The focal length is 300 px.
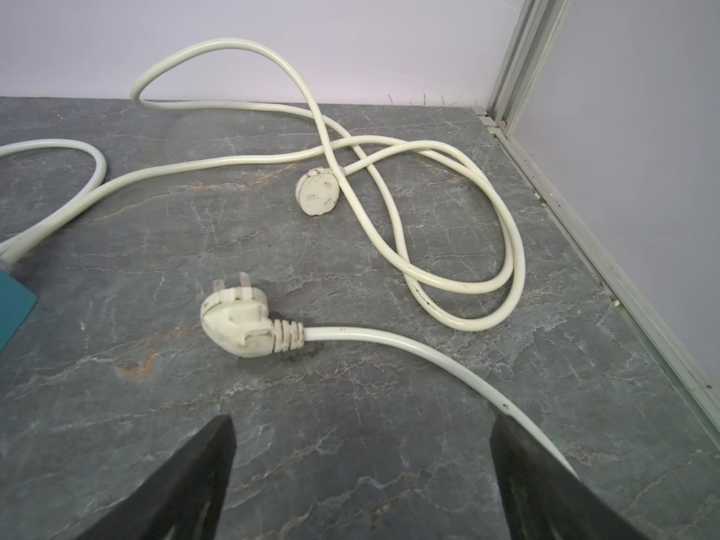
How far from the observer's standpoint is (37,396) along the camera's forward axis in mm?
155

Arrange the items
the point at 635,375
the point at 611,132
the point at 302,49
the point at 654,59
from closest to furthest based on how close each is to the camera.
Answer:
1. the point at 635,375
2. the point at 654,59
3. the point at 611,132
4. the point at 302,49

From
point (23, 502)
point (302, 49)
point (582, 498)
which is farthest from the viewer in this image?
point (302, 49)

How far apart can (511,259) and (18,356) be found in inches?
12.03

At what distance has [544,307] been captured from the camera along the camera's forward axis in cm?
21.1

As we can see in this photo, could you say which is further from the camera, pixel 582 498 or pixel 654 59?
pixel 654 59

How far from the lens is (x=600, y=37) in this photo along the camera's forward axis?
0.292m

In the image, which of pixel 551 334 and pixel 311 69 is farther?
pixel 311 69

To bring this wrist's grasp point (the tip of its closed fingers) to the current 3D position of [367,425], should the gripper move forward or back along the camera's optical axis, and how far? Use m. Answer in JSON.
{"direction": "forward", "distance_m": 0.063}

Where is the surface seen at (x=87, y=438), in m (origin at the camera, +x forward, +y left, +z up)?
(0.147, 0.129, -0.074)

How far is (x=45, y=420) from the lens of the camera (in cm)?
15.0

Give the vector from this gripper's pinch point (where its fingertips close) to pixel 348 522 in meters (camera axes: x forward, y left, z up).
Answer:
(0.040, 0.004, -0.056)

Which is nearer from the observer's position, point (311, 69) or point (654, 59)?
point (654, 59)

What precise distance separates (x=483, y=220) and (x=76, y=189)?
1.110 feet

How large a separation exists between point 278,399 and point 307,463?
0.032 metres

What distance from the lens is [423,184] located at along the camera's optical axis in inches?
11.15

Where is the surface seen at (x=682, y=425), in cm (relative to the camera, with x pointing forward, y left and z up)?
(17.2, -18.1, -8.2)

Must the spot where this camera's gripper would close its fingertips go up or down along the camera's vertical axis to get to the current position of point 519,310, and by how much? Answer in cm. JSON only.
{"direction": "up", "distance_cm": 2.2}

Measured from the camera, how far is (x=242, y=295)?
0.530ft

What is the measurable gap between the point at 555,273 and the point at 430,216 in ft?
0.336

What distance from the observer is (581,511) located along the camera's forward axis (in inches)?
2.39

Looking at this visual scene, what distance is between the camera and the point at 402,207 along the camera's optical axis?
26.2 centimetres

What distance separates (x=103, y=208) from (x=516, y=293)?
312 millimetres

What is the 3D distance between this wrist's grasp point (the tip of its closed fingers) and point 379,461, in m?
0.068

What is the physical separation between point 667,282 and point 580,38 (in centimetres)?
24.9

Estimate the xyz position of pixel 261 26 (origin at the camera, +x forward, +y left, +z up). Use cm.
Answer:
(33.4, 11.1, 25.7)

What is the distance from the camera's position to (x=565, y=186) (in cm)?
34.5
